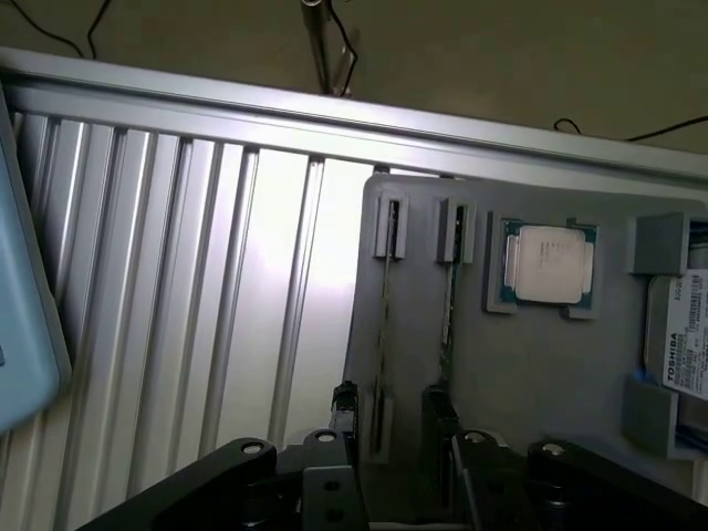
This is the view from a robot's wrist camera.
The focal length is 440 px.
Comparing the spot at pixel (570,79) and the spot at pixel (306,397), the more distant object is the spot at pixel (570,79).
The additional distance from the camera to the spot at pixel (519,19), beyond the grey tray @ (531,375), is 85 cm.
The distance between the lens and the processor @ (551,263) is 24 cm.
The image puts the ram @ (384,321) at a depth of 25 cm.
